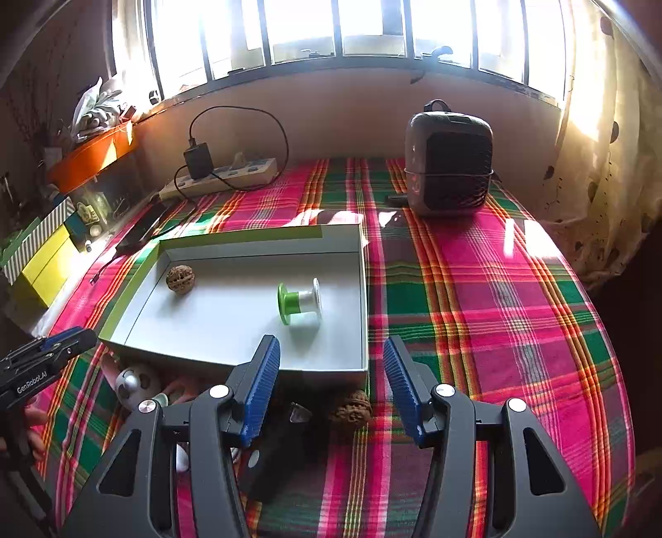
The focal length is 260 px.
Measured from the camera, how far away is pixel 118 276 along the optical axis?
281 millimetres

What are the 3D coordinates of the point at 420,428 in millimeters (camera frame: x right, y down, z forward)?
(28, 46, 65)

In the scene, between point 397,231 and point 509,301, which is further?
point 397,231

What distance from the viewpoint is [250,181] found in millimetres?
415

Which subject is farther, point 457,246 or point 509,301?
point 457,246

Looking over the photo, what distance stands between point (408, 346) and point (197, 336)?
7.06 inches

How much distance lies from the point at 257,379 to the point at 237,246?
206 millimetres

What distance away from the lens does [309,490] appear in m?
0.115

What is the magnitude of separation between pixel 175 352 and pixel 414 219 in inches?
12.00

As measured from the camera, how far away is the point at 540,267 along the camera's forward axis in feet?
0.738

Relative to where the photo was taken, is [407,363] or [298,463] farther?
[298,463]

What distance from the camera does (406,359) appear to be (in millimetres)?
93

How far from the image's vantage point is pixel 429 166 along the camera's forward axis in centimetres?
24.9

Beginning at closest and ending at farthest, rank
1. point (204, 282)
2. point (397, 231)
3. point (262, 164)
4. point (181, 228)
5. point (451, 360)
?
point (451, 360), point (204, 282), point (397, 231), point (181, 228), point (262, 164)

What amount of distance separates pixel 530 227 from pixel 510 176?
0.281 metres

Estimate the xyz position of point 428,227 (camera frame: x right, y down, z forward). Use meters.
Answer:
(0.120, -0.061, 0.288)

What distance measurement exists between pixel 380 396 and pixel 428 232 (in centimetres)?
20.1

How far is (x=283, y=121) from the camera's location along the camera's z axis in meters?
0.447

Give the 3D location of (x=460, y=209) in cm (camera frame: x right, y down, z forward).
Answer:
(16.7, -8.7, 28.5)

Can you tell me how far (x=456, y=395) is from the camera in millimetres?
70

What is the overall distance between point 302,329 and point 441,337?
0.111 metres

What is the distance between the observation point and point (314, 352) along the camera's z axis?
186mm

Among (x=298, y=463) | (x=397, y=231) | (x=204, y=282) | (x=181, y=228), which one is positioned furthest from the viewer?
(x=181, y=228)
